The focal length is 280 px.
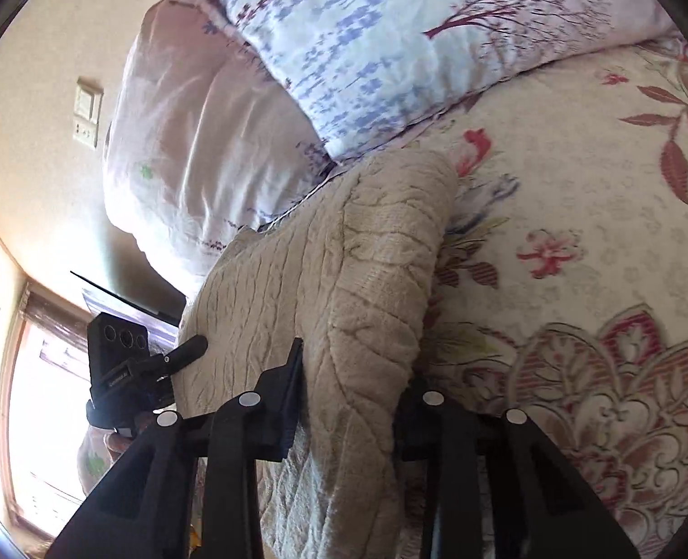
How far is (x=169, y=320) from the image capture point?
94.1 cm

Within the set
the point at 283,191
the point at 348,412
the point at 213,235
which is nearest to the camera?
the point at 348,412

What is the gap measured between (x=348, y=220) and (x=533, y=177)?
100 millimetres

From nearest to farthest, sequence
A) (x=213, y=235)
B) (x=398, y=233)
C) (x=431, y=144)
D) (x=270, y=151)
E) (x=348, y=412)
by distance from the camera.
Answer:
(x=348, y=412) < (x=398, y=233) < (x=431, y=144) < (x=270, y=151) < (x=213, y=235)

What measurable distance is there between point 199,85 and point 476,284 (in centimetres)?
31.5

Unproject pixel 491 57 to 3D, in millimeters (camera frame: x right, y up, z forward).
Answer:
(94, 141, 117)

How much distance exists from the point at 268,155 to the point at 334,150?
0.077 metres

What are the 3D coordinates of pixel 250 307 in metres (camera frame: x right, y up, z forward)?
(-0.062, -0.019, 0.177)

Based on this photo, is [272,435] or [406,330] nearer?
[272,435]

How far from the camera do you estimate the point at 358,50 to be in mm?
147

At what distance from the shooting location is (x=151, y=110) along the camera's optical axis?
0.223 meters

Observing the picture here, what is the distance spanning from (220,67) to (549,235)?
0.319m

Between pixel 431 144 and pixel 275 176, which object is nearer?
pixel 431 144

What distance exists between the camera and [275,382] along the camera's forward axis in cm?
9.6

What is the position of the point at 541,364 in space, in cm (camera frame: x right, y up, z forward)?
(7.3, -3.1, 8.1)

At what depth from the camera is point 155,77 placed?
0.196 metres

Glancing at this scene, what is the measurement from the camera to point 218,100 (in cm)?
23.0

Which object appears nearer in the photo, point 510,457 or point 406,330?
point 510,457

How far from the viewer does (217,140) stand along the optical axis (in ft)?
0.848

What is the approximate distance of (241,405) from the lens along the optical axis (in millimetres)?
79

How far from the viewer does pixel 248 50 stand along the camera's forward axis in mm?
200

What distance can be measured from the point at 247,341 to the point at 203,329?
0.278 feet

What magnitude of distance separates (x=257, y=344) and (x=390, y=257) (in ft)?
0.310
